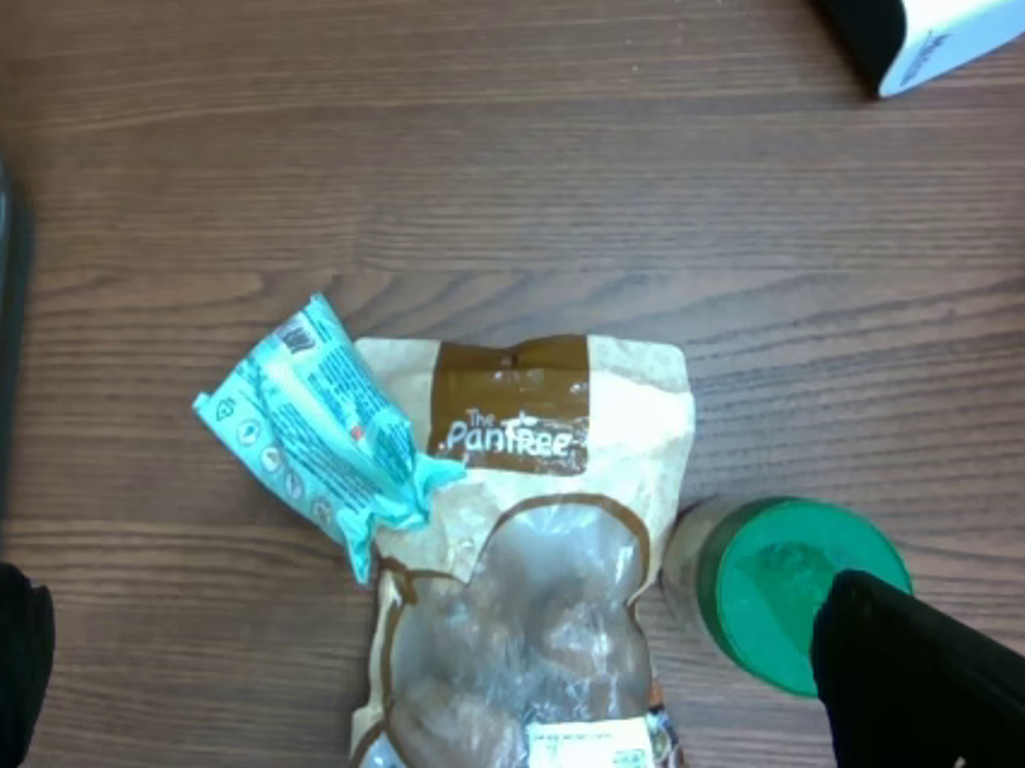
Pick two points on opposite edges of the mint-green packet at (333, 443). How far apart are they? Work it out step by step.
Actual size ≈ 6.2 cm
Edge pixels: (275, 495), (385, 398)
Size in pixels = √((385 - 275)² + (495 - 398)²) = 147 px
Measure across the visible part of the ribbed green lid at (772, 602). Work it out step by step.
Actual size ≈ 6.4 cm
Edge pixels: (728, 651), (854, 515)
Size in pixels = √((854 - 728)² + (651 - 515)²) = 185 px
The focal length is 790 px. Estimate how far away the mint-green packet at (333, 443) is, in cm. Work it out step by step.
Depth = focal length · actual size / size in pixels = 790 · 6.2 / 147 = 33.3 cm
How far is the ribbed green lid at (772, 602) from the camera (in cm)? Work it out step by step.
Depth = focal length · actual size / size in pixels = 790 · 6.4 / 185 = 27.3 cm
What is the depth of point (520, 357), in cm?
35.4
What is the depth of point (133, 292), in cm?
39.4
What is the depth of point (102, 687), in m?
0.36
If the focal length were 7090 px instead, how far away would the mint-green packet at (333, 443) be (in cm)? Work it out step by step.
Depth = focal length · actual size / size in pixels = 7090 · 6.2 / 147 = 299.0 cm
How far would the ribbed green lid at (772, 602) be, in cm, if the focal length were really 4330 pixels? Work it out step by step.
Depth = focal length · actual size / size in pixels = 4330 · 6.4 / 185 = 149.8 cm
